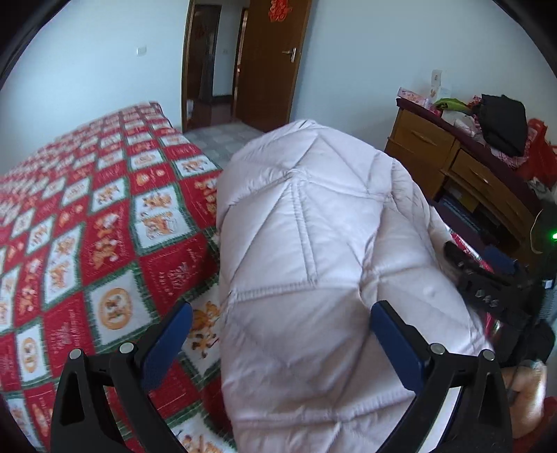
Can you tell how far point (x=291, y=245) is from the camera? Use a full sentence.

The distance from the camera to point (x=291, y=245) is 0.124 meters.

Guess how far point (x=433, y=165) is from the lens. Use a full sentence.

The range from the camera to point (x=433, y=165) is 0.753 meters.

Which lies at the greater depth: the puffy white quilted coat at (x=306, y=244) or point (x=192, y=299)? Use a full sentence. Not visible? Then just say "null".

Seen from the camera, of the puffy white quilted coat at (x=306, y=244) and point (x=192, y=299) the further one is point (x=192, y=299).

